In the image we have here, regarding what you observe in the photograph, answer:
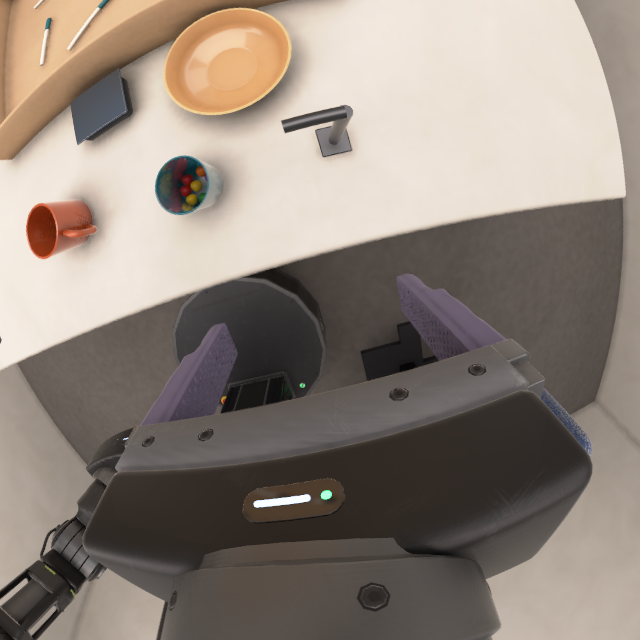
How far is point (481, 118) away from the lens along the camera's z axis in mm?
348

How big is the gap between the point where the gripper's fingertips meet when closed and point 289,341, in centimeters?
86.5

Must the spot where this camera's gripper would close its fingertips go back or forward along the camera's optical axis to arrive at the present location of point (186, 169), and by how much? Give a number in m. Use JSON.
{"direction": "forward", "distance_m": 0.171}

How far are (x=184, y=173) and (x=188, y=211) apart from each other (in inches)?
3.07

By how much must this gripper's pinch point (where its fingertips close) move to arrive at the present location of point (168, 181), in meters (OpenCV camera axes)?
(-0.200, -0.184, 0.150)

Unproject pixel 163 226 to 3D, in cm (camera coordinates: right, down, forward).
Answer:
(-24.6, -14.7, 40.8)

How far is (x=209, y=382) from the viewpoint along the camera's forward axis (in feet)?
0.462

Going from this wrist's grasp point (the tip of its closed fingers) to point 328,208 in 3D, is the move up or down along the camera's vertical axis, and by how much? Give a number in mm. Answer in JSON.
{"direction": "up", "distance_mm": 159}

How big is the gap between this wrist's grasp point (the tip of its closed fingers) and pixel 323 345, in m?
0.871

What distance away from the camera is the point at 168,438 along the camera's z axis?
7.2 cm

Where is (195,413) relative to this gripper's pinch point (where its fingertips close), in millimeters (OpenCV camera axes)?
(-51, 44, -66)

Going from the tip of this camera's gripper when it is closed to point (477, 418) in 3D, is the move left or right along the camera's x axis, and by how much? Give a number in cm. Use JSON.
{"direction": "right", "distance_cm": 3.6}

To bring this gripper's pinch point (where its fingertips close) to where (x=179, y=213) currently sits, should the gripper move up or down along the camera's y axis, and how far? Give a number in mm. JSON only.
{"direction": "up", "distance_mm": 130}

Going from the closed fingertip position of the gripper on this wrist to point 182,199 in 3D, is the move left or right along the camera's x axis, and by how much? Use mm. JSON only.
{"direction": "left", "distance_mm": 195}

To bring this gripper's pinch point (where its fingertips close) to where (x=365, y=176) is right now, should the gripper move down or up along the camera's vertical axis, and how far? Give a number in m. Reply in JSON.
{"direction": "up", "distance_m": 0.204}

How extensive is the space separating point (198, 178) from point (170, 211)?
0.282 ft

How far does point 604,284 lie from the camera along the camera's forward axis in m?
1.241

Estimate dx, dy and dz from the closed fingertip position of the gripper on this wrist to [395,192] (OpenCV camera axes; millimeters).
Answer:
(115, -185, 215)

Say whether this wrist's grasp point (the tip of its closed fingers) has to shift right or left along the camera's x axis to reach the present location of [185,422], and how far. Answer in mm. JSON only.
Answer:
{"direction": "left", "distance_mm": 35}

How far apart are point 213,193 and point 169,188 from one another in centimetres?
6.9
